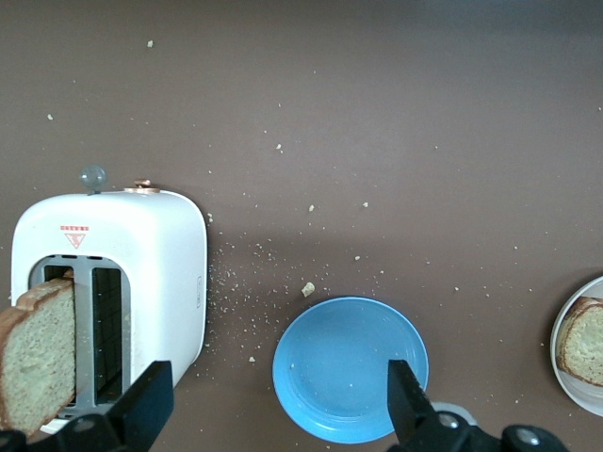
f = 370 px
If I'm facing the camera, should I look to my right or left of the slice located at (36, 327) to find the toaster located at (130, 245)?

left

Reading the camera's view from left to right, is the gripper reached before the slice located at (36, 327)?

no

